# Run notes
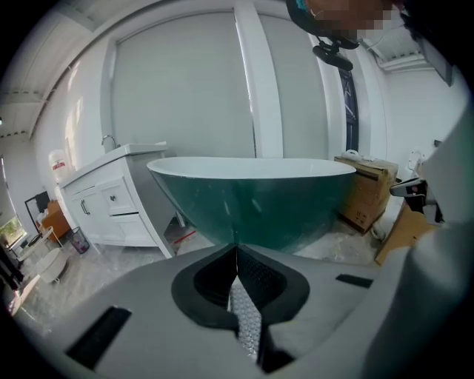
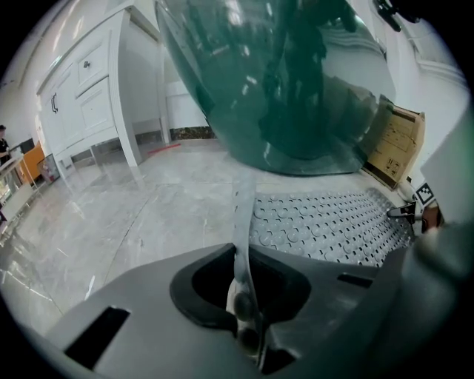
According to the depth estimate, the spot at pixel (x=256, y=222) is 8.3in from the camera.
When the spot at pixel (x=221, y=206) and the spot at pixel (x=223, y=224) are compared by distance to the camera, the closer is the spot at pixel (x=223, y=224).
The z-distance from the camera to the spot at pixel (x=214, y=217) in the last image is 8.7in.
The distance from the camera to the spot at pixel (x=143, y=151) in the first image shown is 20.3in.
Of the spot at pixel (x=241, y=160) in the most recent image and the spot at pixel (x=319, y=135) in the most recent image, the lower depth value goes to the spot at pixel (x=319, y=135) in the most recent image.
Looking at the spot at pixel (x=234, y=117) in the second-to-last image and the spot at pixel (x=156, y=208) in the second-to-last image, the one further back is the spot at pixel (x=234, y=117) in the second-to-last image.
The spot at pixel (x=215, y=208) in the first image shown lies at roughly 12.0in from the camera.
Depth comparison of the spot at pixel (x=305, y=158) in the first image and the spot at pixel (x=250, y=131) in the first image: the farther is the spot at pixel (x=305, y=158) in the first image.
